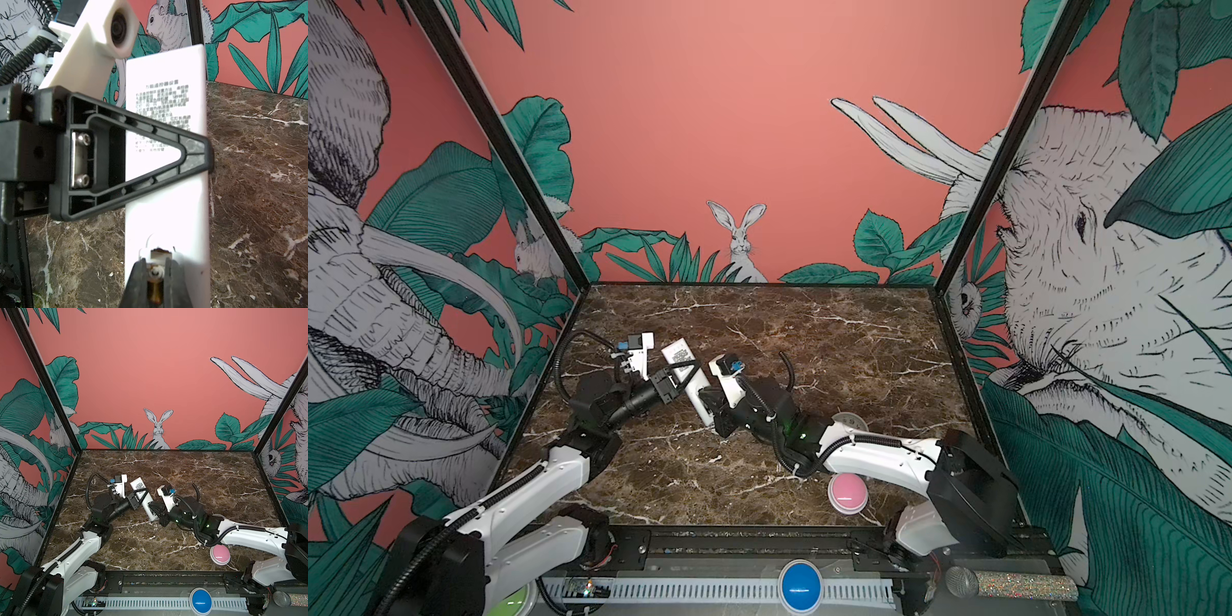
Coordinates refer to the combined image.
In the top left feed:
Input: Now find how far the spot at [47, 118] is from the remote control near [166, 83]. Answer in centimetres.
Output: 6.6 cm
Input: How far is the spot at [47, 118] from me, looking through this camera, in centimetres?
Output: 9.7 cm
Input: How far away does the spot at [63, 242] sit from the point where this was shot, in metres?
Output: 0.387 m
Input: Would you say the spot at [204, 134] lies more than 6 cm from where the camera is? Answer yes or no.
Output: Yes
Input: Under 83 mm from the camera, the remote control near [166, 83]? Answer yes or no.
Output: No
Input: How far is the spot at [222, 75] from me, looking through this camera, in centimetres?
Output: 69.1 cm
